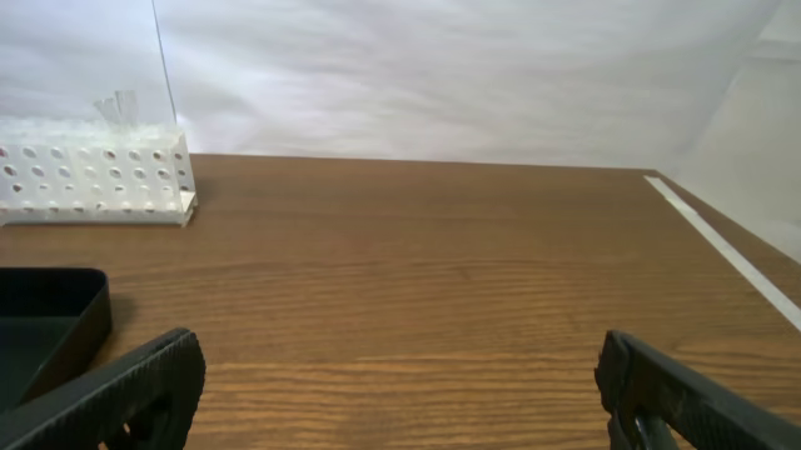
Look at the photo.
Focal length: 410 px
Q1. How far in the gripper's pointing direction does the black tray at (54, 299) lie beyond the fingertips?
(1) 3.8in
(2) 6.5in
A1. 2

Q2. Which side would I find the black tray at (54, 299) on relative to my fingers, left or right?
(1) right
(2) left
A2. 2

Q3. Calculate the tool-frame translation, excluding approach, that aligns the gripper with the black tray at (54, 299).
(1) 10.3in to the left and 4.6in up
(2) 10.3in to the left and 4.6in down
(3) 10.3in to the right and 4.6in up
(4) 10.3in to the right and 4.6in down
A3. 2

